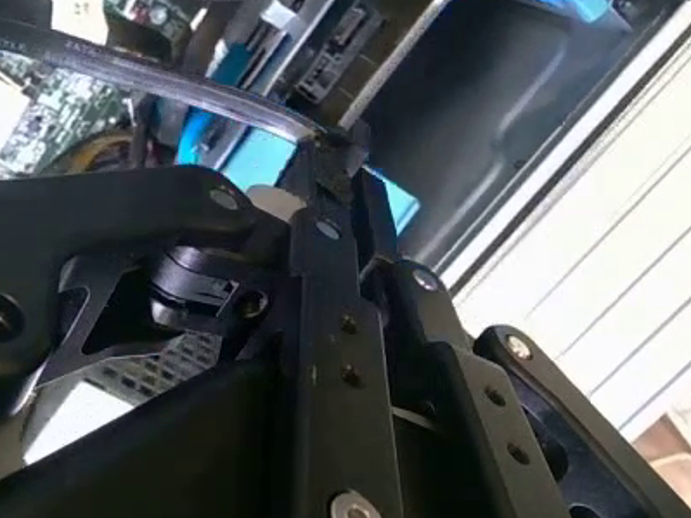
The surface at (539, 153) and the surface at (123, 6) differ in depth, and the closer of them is the surface at (539, 153).
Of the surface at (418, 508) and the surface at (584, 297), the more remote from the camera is the surface at (584, 297).
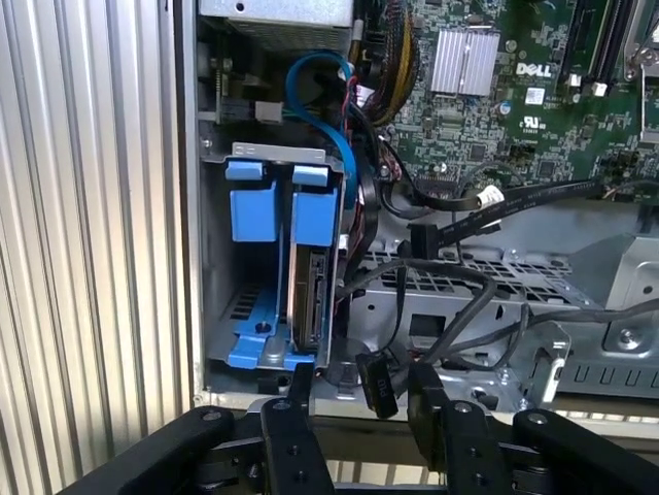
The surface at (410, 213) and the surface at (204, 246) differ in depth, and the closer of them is the surface at (204, 246).
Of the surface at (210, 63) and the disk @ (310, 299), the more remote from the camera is the disk @ (310, 299).
